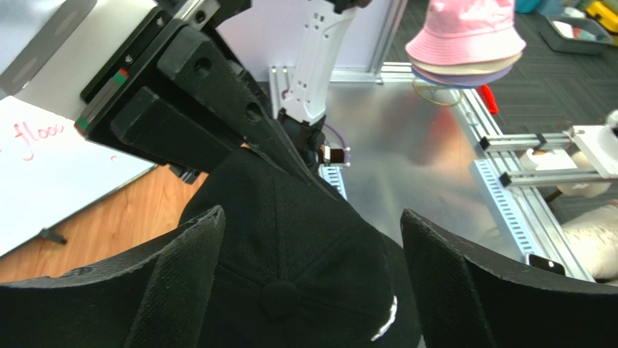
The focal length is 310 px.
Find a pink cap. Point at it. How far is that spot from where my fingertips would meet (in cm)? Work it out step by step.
Where the fingertips would meet: pixel (311, 217), depth ≈ 14.9 cm
Pink cap: pixel (469, 35), depth ≈ 68.8 cm
Forward = object depth - fingertip depth = 68.8 - 14.9 = 53.9 cm
Right of the fingertips ≈ 34.6 cm
Down from the fingertips ≈ -33.2 cm
Distance = sqrt(forward^2 + right^2 + down^2) = sqrt(53.9^2 + 34.6^2 + (-33.2)^2) = 72.1 cm
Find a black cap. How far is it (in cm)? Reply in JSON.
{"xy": [312, 288], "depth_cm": 14.4}
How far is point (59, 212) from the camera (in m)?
0.513
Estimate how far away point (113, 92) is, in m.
0.121
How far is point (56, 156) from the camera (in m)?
0.527
